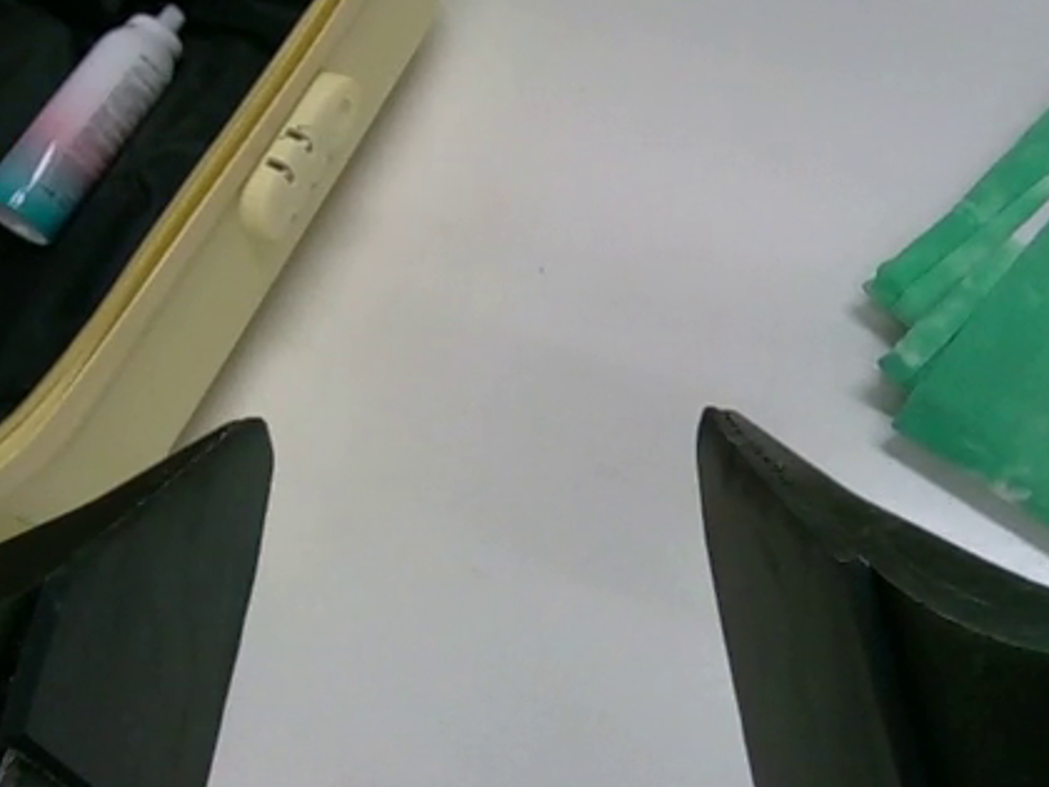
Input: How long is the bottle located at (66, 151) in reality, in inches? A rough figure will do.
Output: 6 in
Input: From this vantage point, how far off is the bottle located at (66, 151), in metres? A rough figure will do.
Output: 0.51 m
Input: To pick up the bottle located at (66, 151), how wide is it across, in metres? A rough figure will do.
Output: 0.04 m
